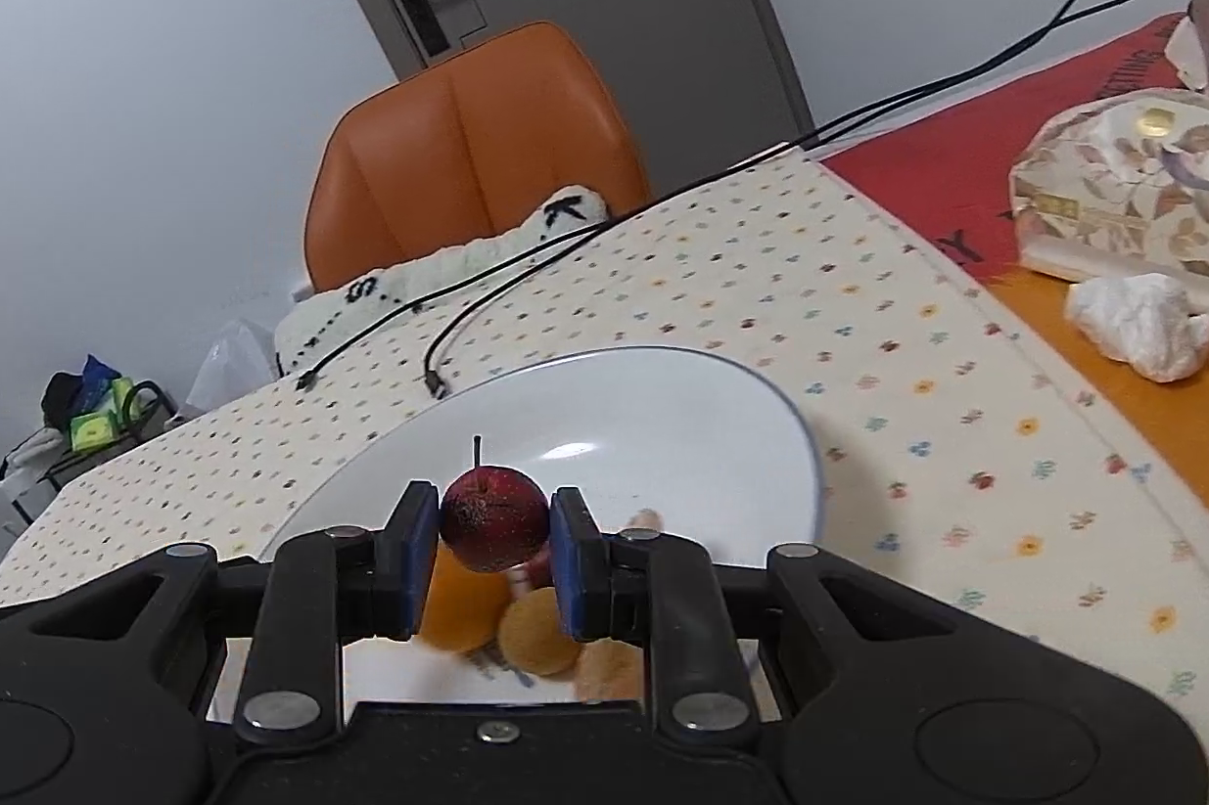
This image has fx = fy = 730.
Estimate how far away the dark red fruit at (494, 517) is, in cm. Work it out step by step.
True size: about 2.0 cm
Edges: (494, 467), (494, 571)
Apparent size = 571 - 467 = 104 px
Distance from the camera = focal length * true size / apparent size = 730 * 2.0 / 104 = 14.0 cm
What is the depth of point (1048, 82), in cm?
40.3
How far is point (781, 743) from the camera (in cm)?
5.2
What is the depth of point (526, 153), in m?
0.863
